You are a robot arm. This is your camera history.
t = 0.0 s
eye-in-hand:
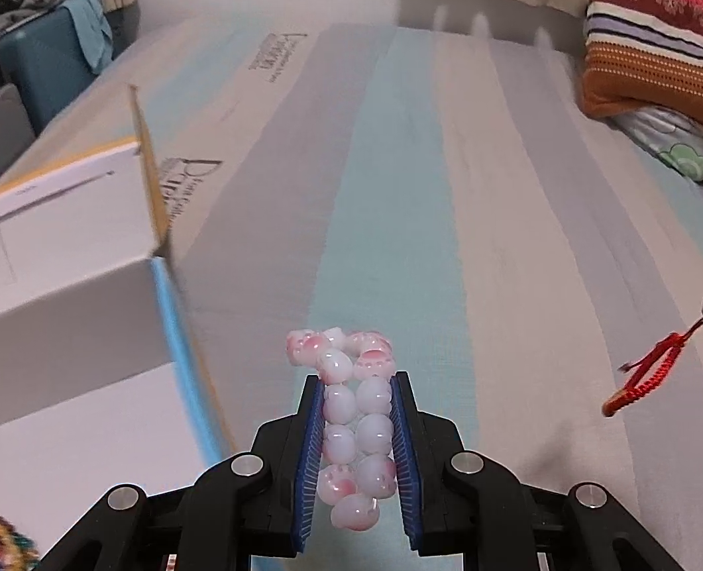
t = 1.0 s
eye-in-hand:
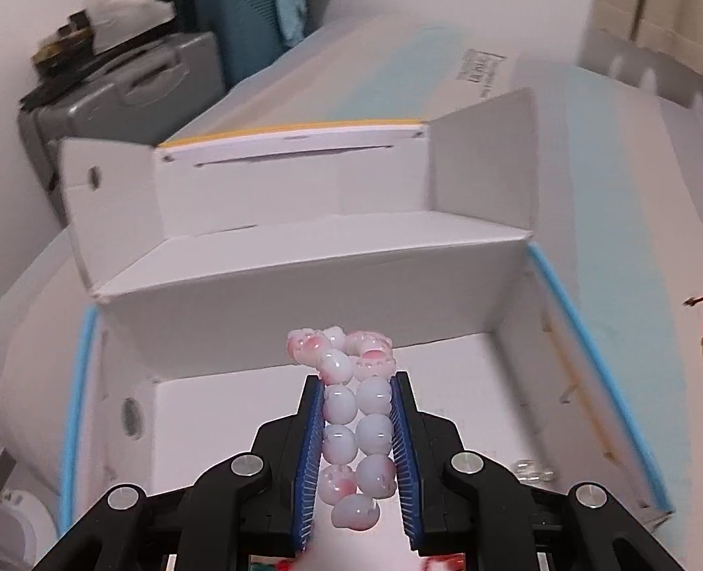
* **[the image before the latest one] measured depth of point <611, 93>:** 670 mm
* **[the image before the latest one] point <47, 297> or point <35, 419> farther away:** point <35, 419>
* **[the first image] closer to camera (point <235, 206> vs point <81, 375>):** point <81, 375>
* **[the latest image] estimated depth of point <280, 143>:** 457 mm
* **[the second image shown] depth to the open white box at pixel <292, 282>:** 283 mm
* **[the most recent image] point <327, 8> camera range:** 1121 mm
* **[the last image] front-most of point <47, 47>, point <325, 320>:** point <325, 320>
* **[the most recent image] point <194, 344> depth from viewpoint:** 309 mm
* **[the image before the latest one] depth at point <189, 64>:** 807 mm
